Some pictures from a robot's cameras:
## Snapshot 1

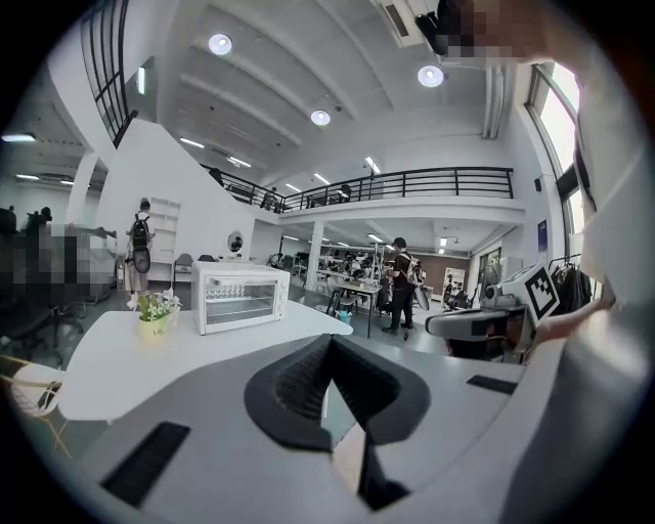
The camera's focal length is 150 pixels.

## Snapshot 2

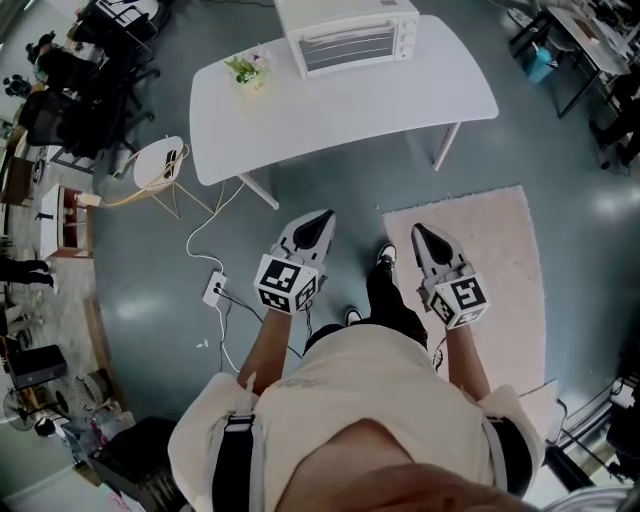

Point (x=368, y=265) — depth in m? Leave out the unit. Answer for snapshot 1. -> 3.93
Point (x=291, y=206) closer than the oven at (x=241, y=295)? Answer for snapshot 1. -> no
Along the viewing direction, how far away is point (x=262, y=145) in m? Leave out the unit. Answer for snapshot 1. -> 5.75
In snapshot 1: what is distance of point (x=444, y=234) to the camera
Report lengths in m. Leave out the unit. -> 4.17
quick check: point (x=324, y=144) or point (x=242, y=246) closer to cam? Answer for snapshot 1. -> point (x=242, y=246)
